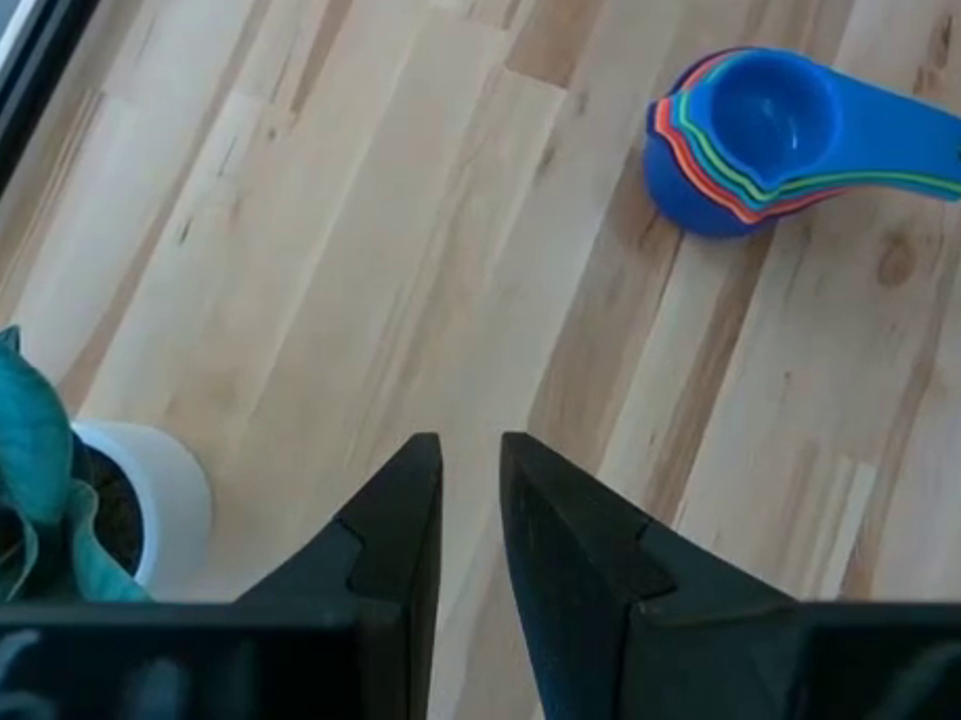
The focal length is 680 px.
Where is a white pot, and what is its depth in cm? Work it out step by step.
Pixel: (160, 467)
Edges: (128, 424), (190, 576)
Size in pixels = √((190 - 128)² + (576 - 424)²) = 164 px
Physical size ≈ 8.0 cm
Distance from the camera = focal length · physical size / size in pixels = 680 · 8.0 / 164 = 33.2 cm
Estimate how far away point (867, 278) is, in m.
0.365
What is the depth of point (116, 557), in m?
0.286
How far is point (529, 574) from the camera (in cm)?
8.8
